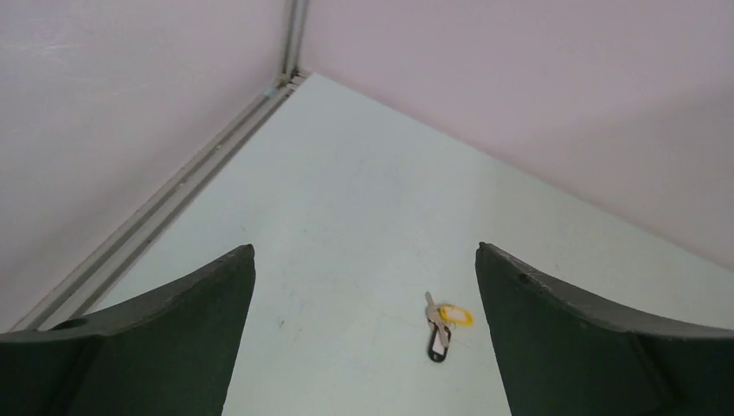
Need the closer of pixel (415, 83) and pixel (255, 359) to the camera. Answer: pixel (255, 359)
is pixel (706, 83) nearer to camera compared to pixel (41, 180) Answer: no
Estimate the camera's range to pixel (267, 169). In centimetres, please. Digits only. Answer: 53.4
What's the depth of pixel (145, 77) in this frame, in centimetres? Digits only. Answer: 39.5
